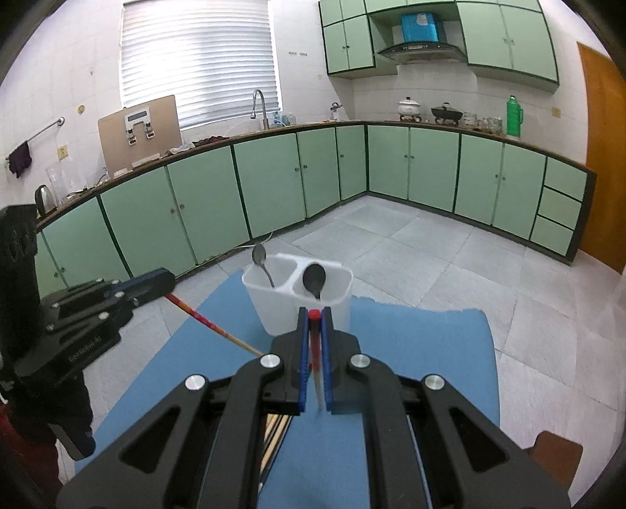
Query: Not the pixel distance, the real one: how far is the point at 366,369 from the point at 429,361?
Result: Around 0.313 m.
Query: Not the pixel distance, the real one: how far is the point at 308,175 from the point at 504,187?
Result: Around 1.542 m.
Query: Not the pixel distance, the real one: how far is the point at 110,226 from the point at 130,215?
Result: Around 0.139 m.
Query: In this image, which is closer: the point at 366,369 or the point at 130,215?
Result: I'd say the point at 366,369.
Query: what depth is the point at 110,226 at
Result: Its depth is about 0.972 m.
